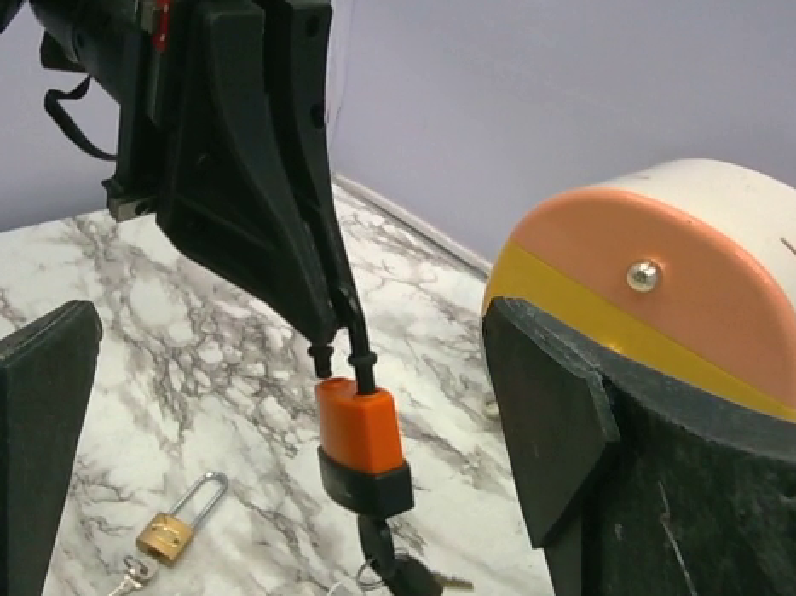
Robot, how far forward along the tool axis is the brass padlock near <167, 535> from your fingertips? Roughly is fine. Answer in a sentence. The brass padlock near <167, 535> lies ahead of the gripper tips, along the gripper axis, by 0.05 meters.
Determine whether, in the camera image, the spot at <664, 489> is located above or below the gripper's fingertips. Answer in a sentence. The spot at <664, 489> appears below the gripper's fingertips in the camera image.
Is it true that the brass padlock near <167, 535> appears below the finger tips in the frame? Yes.
